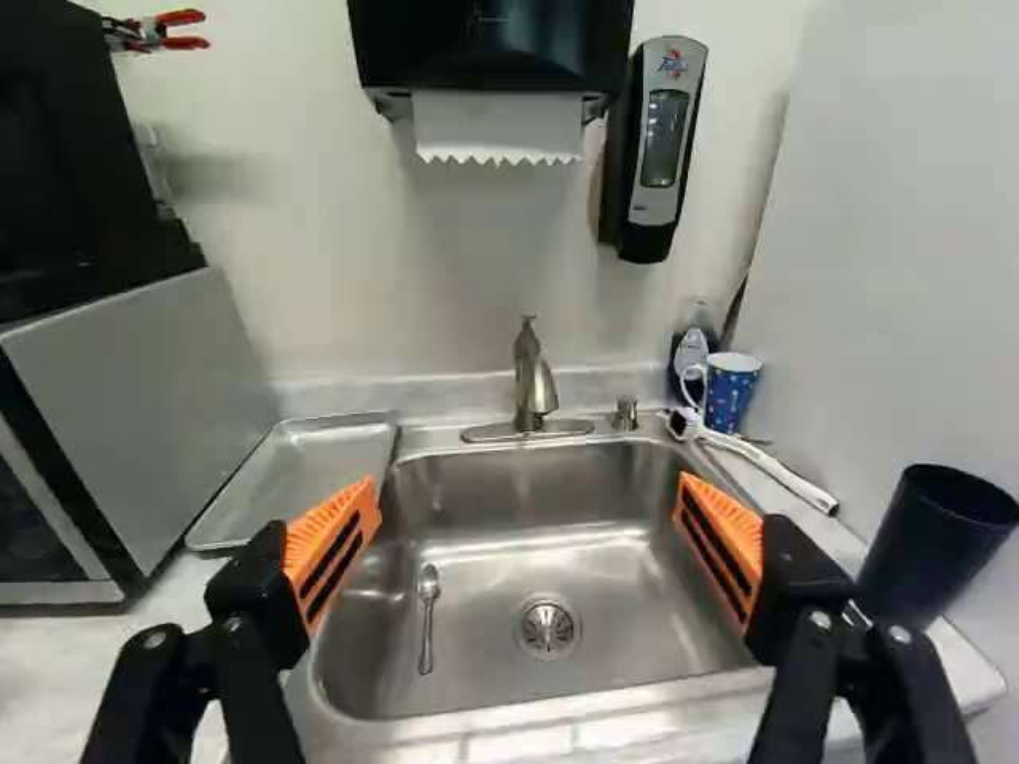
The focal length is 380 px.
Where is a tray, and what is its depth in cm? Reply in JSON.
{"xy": [303, 476], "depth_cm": 65.1}
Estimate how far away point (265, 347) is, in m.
0.713
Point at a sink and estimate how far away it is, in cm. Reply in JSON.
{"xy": [612, 518], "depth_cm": 77.0}
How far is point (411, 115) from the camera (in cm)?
52.0
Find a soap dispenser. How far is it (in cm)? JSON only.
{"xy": [659, 142], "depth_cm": 55.4}
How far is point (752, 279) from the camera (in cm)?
68.9
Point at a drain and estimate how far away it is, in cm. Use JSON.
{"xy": [548, 631], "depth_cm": 61.9}
